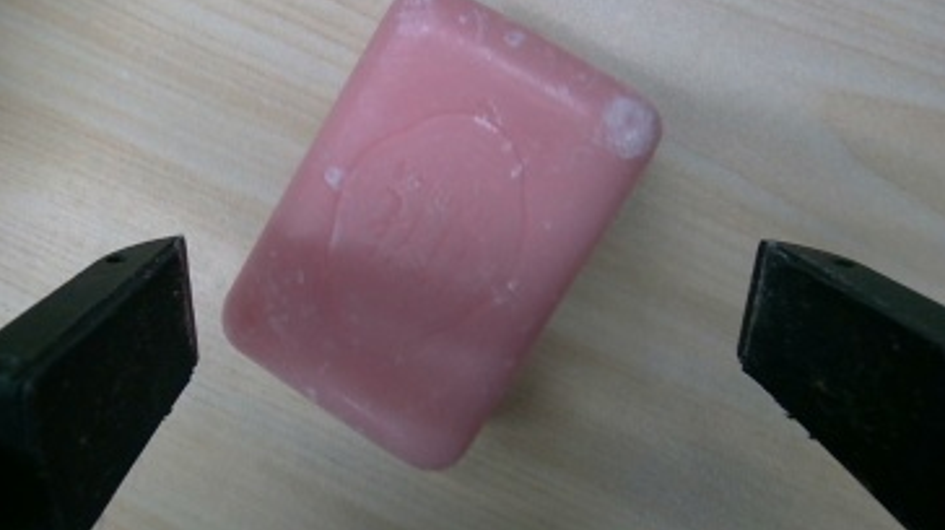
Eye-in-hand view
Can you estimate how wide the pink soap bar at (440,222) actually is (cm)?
4.9 cm
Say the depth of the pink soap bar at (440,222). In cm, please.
9.4 cm
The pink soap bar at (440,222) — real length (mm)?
74 mm
